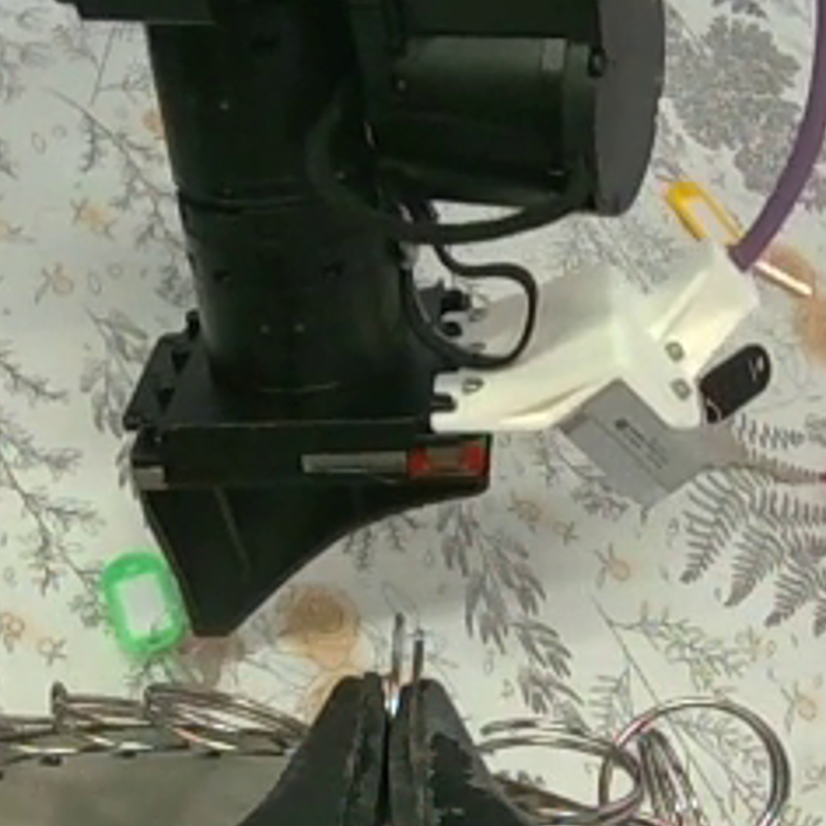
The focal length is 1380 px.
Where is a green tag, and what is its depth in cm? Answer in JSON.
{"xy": [145, 603], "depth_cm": 47.7}
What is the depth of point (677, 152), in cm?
67.8
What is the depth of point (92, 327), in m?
0.535
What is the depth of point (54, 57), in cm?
60.5
